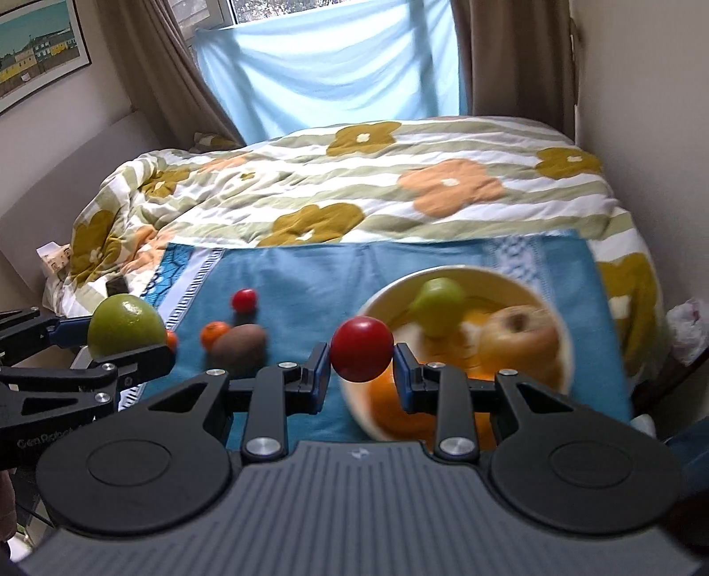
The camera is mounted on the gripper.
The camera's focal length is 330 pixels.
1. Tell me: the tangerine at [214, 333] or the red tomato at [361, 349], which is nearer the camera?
The red tomato, I think.
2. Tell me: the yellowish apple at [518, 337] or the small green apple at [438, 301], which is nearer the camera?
The yellowish apple, I think.
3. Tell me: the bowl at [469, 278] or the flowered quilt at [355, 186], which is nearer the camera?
The bowl, I think.
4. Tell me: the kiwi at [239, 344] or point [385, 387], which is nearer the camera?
Point [385, 387], I think.
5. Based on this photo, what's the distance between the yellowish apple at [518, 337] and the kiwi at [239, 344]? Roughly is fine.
26cm or so.
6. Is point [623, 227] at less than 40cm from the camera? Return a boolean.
False
